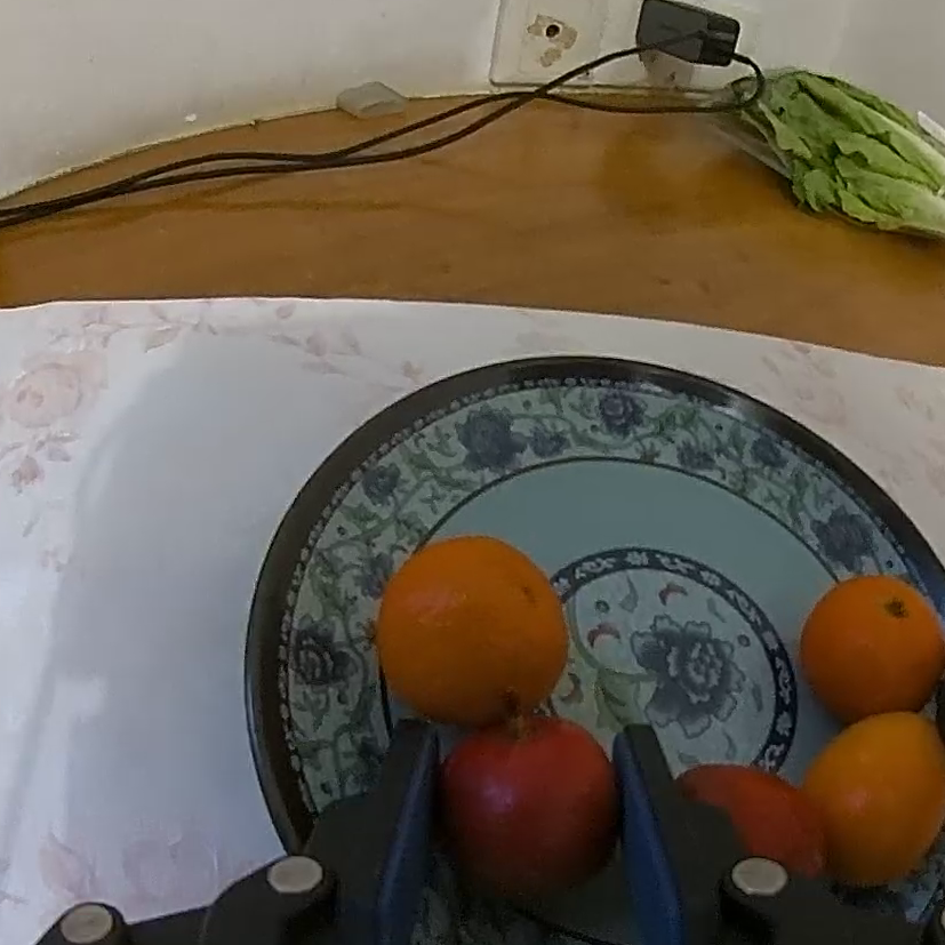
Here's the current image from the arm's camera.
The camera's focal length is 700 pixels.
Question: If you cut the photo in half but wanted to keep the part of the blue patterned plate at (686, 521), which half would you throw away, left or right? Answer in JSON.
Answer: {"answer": "left"}

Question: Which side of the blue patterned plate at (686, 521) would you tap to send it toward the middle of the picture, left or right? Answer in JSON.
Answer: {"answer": "right"}

